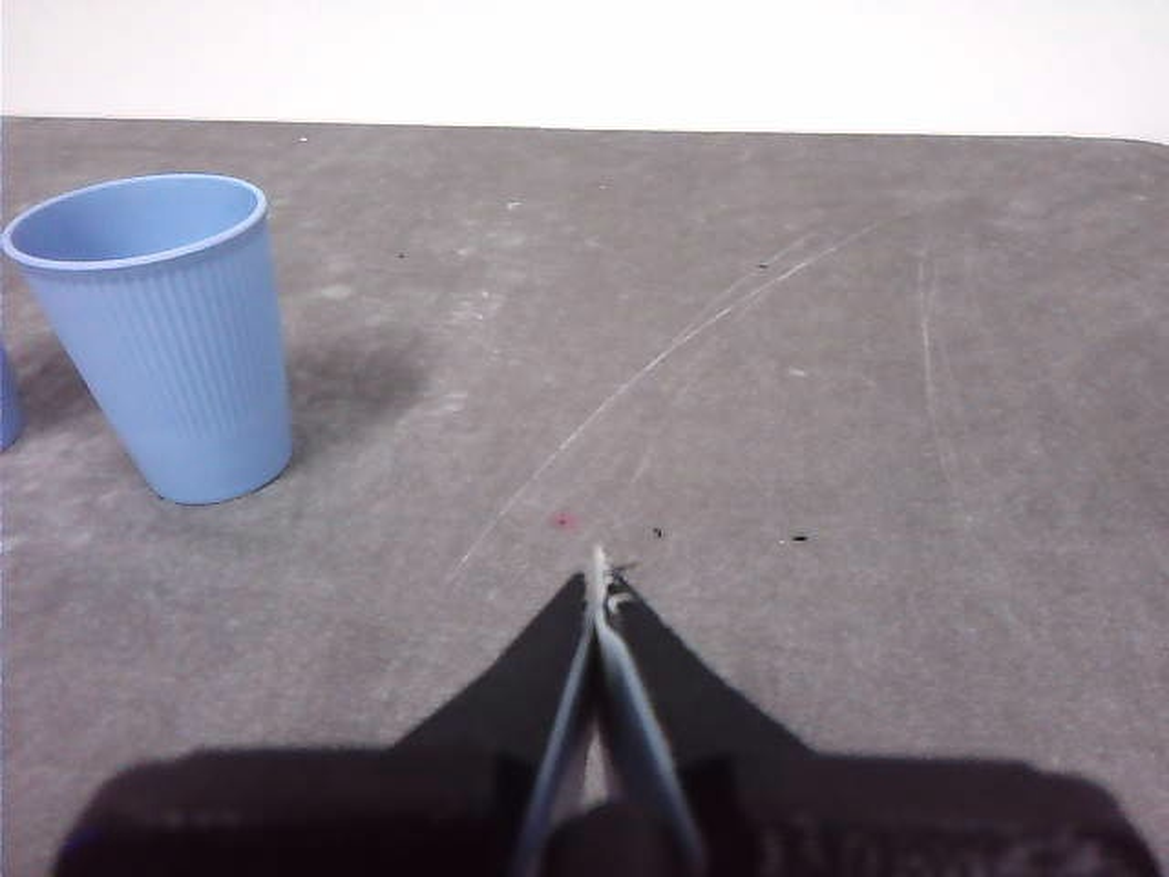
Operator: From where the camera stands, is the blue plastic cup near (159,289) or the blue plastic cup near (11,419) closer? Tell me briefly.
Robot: Looks like the blue plastic cup near (159,289).
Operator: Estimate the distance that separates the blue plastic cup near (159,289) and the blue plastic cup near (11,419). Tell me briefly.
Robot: Close to 14.5 cm.
